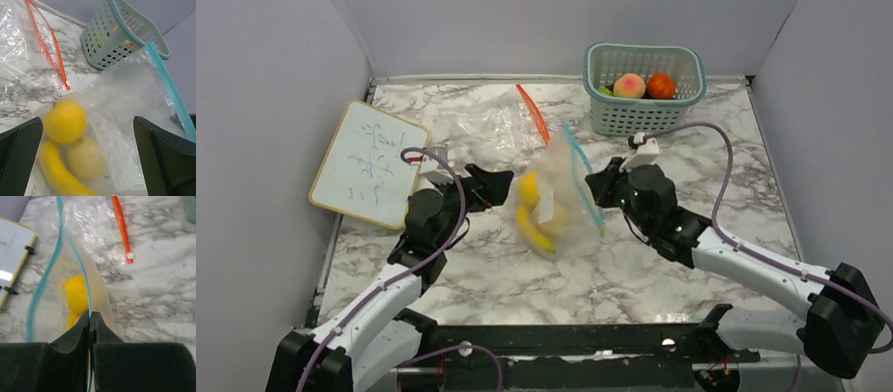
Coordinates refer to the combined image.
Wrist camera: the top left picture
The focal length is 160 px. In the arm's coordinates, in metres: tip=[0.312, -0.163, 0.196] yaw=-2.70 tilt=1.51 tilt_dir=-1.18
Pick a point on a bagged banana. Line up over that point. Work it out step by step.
Bagged banana: at (56, 170)
Going straight down, the gripper lands at: (22, 162)
Offset right in the picture ≈ 0.045 m
Offset up in the picture ≈ -0.015 m
Picture right, in the arm's axes = (cos(yaw), sin(yaw)) = (cos(-2.70), sin(-2.70)) = (-0.904, -0.427)
Picture up, in the arm's axes = (-sin(yaw), cos(yaw)) = (0.427, -0.904)
Move = offset right × picture right + offset up × picture up = 0.045 × (-0.904, -0.427) + (-0.015) × (0.427, -0.904) = (-0.047, -0.006) m
Target = tip + move = (0.312, -0.163) + (-0.047, -0.006) = (0.265, -0.169) m
Distance to move = √((-0.047)² + (-0.006)²) = 0.047 m
Lined up before the move (within 0.02 m)? 0.047 ≥ 0.02, so no
